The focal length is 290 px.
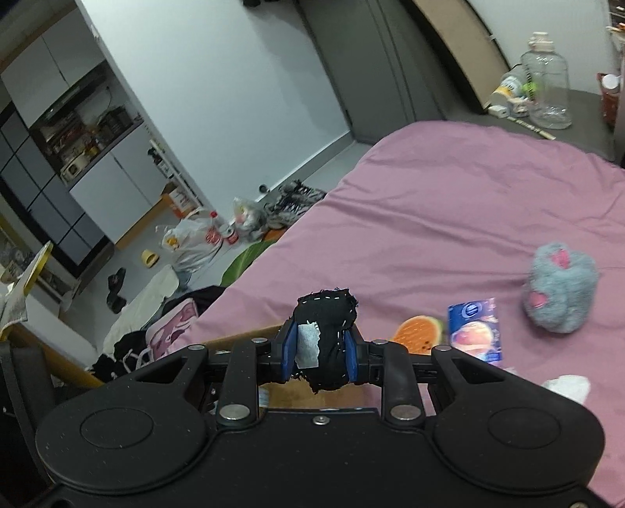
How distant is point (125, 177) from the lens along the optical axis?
1882mm

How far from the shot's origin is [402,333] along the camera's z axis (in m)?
0.273

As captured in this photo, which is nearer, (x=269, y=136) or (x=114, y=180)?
(x=269, y=136)

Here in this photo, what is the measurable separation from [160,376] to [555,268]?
291mm

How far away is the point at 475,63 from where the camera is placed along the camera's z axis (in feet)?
1.867

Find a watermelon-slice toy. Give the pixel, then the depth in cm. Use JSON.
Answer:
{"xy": [418, 332], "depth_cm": 26.6}

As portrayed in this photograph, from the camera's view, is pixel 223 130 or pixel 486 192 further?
pixel 223 130

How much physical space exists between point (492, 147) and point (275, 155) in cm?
115.0

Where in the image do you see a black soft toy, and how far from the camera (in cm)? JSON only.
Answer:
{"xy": [326, 336], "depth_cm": 12.7}

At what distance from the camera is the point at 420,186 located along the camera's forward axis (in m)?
0.435

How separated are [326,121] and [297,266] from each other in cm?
130.2

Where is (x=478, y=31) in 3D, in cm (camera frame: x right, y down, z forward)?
(49.1, -70.9, 59.8)

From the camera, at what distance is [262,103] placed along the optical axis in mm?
1233

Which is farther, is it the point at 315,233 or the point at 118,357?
the point at 118,357

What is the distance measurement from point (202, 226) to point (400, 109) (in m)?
1.105

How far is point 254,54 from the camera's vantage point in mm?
1092

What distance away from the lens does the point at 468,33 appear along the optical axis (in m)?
0.577

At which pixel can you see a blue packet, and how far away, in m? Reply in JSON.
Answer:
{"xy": [475, 328], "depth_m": 0.240}

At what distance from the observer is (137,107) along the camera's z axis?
0.970m

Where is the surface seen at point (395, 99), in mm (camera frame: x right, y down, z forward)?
(348, -738, 1180)

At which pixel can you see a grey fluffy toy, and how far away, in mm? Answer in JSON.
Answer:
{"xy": [561, 287], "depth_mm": 186}
